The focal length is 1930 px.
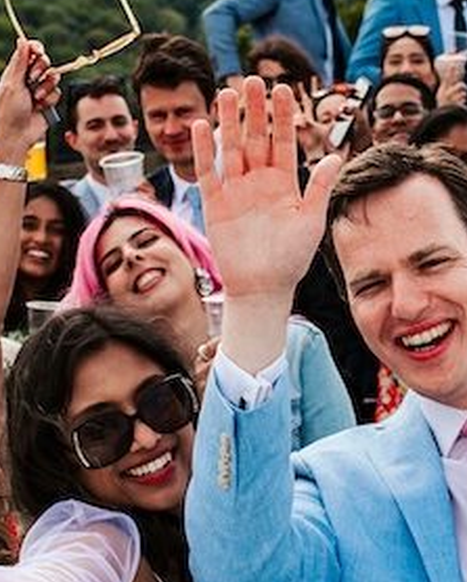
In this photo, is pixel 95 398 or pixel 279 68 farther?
pixel 279 68

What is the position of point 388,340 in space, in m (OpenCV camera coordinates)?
(0.26, 0.08, 3.26)

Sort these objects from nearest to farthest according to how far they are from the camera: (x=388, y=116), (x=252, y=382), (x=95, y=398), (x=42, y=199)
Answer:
1. (x=252, y=382)
2. (x=95, y=398)
3. (x=42, y=199)
4. (x=388, y=116)

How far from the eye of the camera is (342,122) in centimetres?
844

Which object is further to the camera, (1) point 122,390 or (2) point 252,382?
(1) point 122,390

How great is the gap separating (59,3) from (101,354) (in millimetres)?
20724

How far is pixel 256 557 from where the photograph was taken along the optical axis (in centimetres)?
307

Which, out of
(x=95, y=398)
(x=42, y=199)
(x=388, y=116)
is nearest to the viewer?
(x=95, y=398)

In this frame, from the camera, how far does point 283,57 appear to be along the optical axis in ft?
31.6

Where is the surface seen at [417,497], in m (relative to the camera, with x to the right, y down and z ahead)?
(0.32, 0.35, 3.29)

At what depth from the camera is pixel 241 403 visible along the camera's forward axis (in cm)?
305

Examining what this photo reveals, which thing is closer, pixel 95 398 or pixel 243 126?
pixel 243 126

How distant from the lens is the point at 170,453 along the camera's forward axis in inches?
143

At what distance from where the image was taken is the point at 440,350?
3282 mm

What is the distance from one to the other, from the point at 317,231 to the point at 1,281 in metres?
2.20

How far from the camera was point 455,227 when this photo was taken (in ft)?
10.9

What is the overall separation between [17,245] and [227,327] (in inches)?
87.7

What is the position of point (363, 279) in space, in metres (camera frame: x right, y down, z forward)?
(0.22, -0.02, 3.32)

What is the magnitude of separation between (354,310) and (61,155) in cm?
2081

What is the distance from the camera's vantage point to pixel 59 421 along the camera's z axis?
3.64 m

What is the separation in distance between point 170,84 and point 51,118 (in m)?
2.69

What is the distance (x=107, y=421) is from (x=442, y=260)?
72 cm

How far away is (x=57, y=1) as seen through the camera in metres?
24.2
